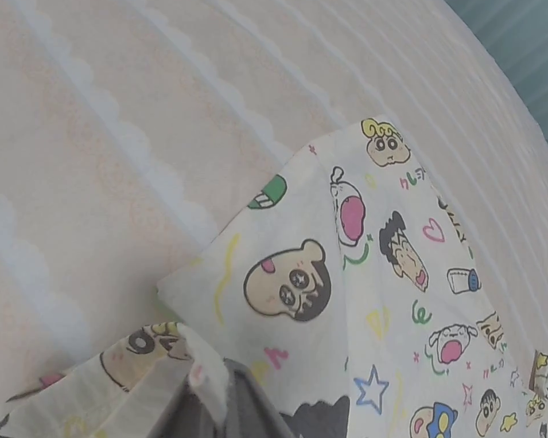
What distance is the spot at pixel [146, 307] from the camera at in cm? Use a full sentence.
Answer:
The spot at pixel [146, 307] has a depth from the camera of 11.9 centimetres.
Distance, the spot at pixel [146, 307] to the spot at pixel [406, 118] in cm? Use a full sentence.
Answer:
Going straight from the spot at pixel [146, 307] to the spot at pixel [406, 118] covers 29.9 centimetres.
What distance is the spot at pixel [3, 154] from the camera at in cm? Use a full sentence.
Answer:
The z-distance from the camera to the spot at pixel [3, 154] is 10.3 centimetres.
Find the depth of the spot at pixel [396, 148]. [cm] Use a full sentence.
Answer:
The picture puts the spot at pixel [396, 148] at a depth of 24.9 centimetres.
